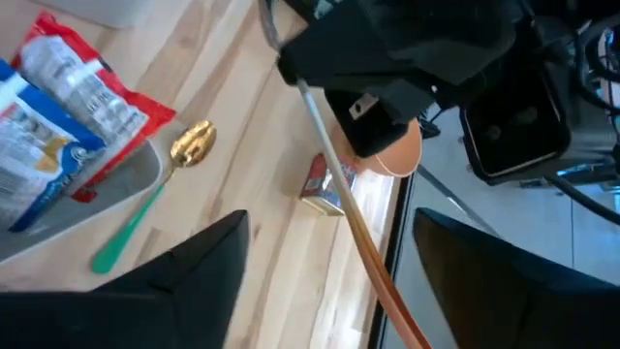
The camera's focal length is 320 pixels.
Question: Please report the distance between the fingertips and the green handle at (130, 234). (in metres)
Answer: 0.314 metres.

Question: What is the fingertip distance to the small red packet at (325, 187), in metres?
Answer: 0.357 metres.

